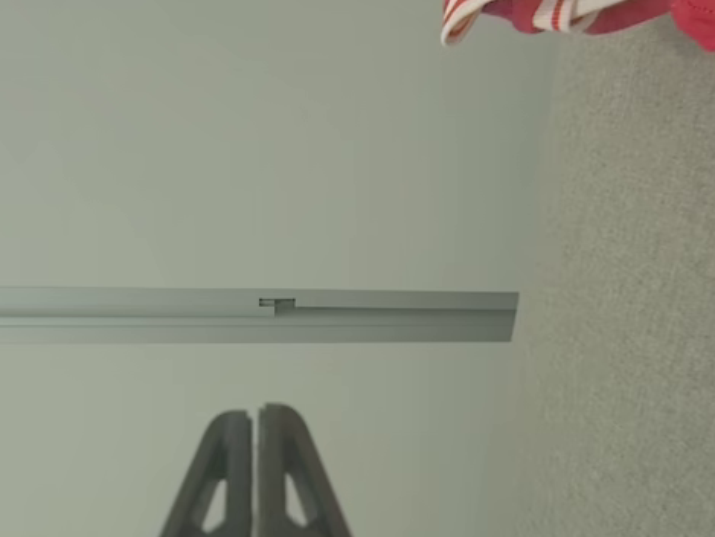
- How far off is point (179, 371) from point (616, 421)? I need it in inches.
- 21.6 inches
- Point (616, 421) or point (308, 23): which one is farther away from the camera?
- Point (308, 23)
- i need the depth for point (179, 371)
I need it in inches.
- 29.8 inches
- I need the actual distance from point (272, 48) to point (589, 347), not the on-screen one. I need it in inches.
- 17.1 inches
- How far does the camera sit from point (262, 2)? I need it in inches.
- 25.4 inches
- Relative to point (589, 347), how far back does point (262, 81) sit? I need it in inches.
- 13.5 inches
- How far away does point (272, 48) sit from the point where this was shot? I need it in inches.
- 25.9 inches
- I want to know how far point (262, 2) is from point (308, 23). I need it in inches.
- 1.6 inches
